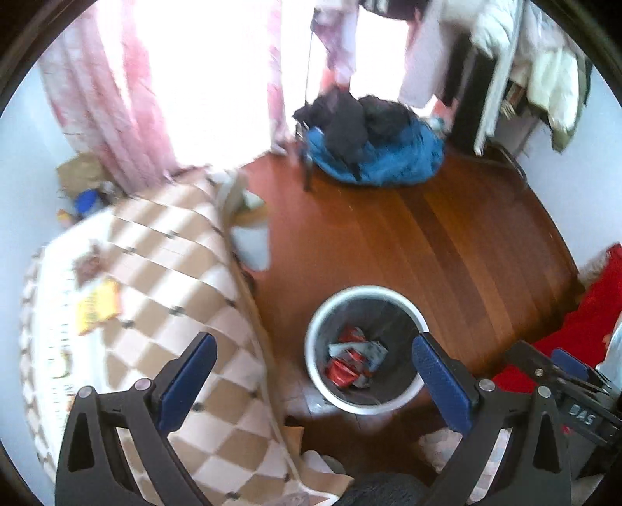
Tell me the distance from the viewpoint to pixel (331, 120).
75.2 cm.
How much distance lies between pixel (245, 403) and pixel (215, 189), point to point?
34.8 cm.
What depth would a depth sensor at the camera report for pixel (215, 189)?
39.1 cm.
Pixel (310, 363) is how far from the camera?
38.8 cm.
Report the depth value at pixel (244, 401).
22.3 cm.
